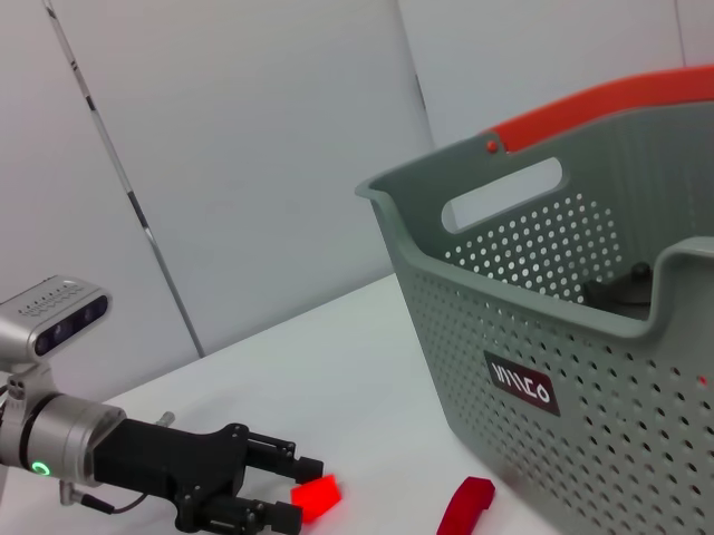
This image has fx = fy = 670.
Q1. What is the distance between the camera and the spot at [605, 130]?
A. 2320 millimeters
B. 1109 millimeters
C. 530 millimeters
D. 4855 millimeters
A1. C

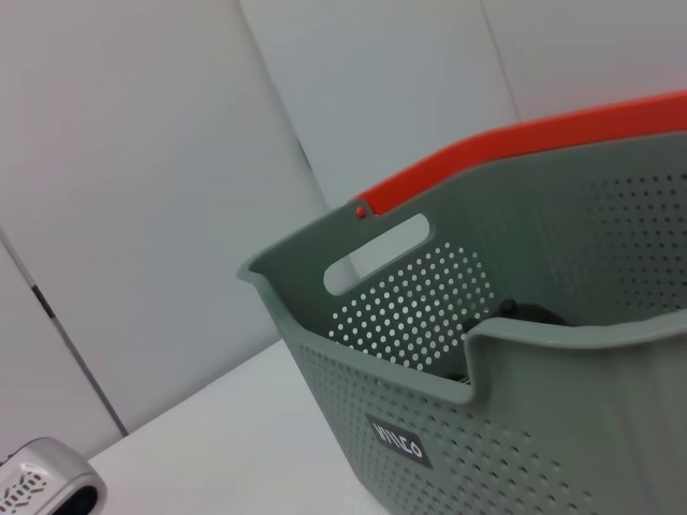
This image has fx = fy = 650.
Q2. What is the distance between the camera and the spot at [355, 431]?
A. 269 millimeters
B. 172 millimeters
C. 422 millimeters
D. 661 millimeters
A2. C

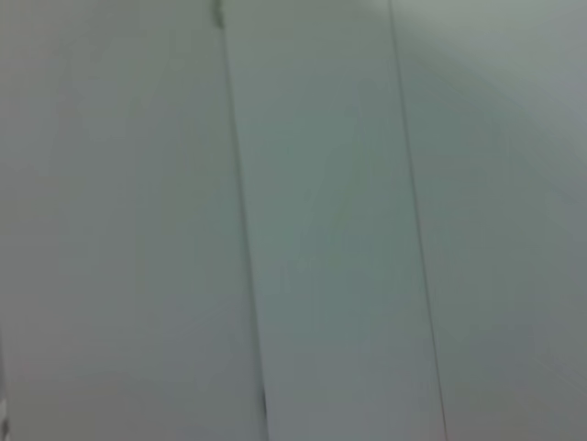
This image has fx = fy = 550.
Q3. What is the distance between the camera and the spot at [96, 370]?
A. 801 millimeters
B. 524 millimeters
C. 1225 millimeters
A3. A

